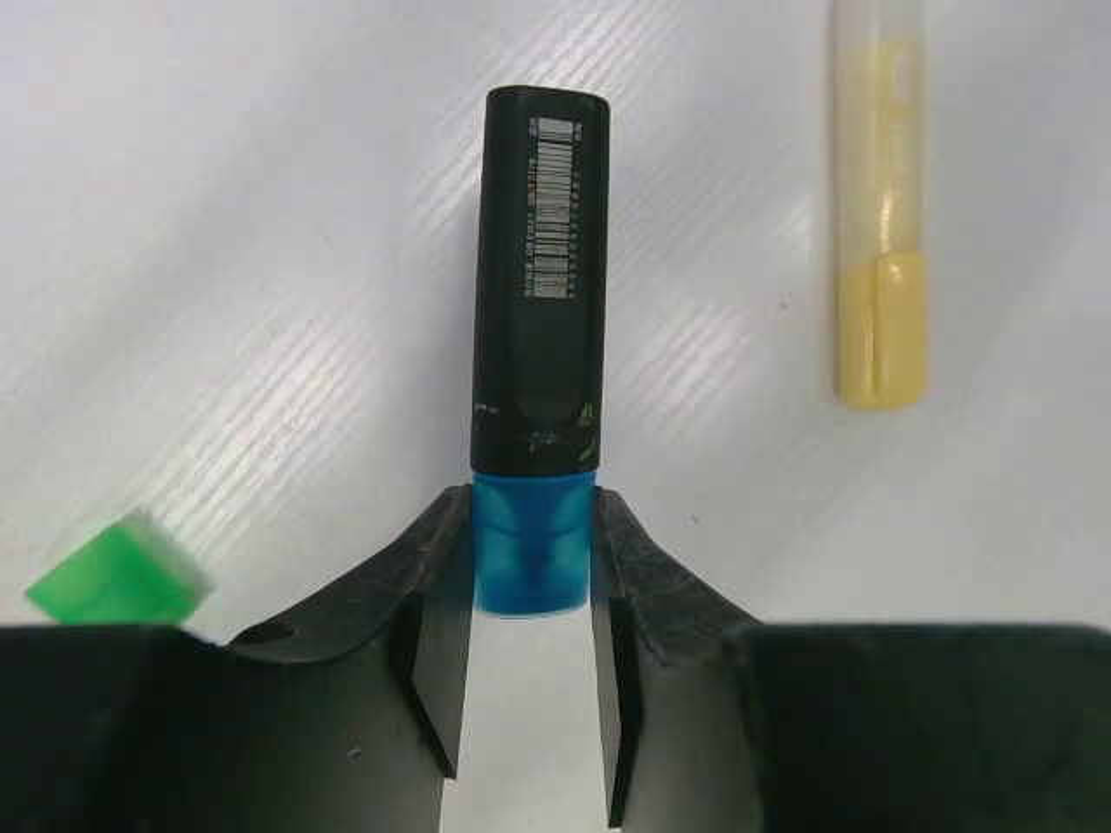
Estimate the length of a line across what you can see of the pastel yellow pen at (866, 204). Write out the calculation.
Physical span: about 2.2 cm
Opposite edges: (838, 205), (920, 204)
Span in pixels = sqrt((920 - 838)^2 + (205 - 204)^2) = 82 px
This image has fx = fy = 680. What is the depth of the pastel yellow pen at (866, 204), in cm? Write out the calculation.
Distance = focal length * physical span / span in pixels = 680 * 2.2 / 82 = 18.2 cm
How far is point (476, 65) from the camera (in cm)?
17.4
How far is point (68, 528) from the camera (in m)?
0.17
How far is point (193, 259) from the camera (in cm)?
16.9
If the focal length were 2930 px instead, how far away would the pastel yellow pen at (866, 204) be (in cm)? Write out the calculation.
Distance = focal length * physical span / span in pixels = 2930 * 2.2 / 82 = 78.6 cm
